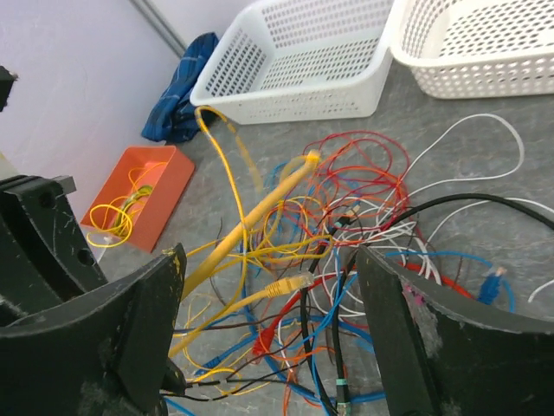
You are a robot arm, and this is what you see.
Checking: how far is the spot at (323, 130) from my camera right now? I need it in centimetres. 54.5 cm
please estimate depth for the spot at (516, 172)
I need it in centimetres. 36.6 cm
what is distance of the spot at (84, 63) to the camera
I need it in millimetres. 702 mm
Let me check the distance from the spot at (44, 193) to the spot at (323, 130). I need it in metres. 0.444 m
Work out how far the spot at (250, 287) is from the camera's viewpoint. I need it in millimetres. 466 mm
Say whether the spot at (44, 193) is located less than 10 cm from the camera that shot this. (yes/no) No
